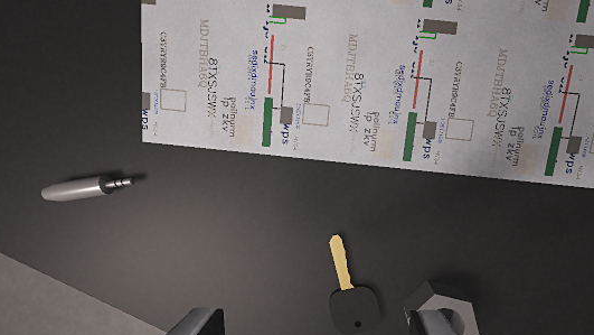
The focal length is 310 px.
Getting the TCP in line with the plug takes 4.8 in to the left and 1.6 in up.
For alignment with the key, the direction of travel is right.
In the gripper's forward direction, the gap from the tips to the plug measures 2.1 in.
